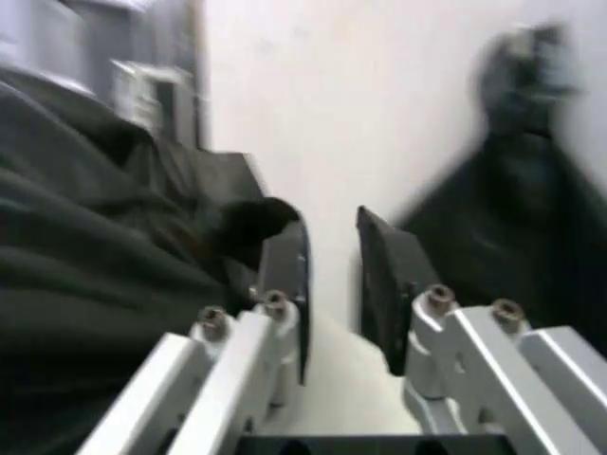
What is the depth value of the surface at (589, 112)? Use cm. Tell me briefly. 23.7 cm.
What's the depth to the surface at (275, 110)? Use cm. Tell me briefly. I'd estimate 58.8 cm.
The surface at (591, 208) vs the surface at (350, 100), which is nearer the lens? Tell me briefly. The surface at (591, 208) is in front.
depth of the surface at (368, 101) relative to the surface at (434, 238), how much more
Use cm. Tell me briefly. Just about 9.4 cm.
How far is the surface at (499, 159) from where the picture was taken? Use cm. Tell me briefly. Roughly 26.6 cm from the viewpoint.
Compute the norm of the vector from the surface at (591, 208) to the surface at (350, 100). Use cm. Tell me briefly. About 28.7 cm.
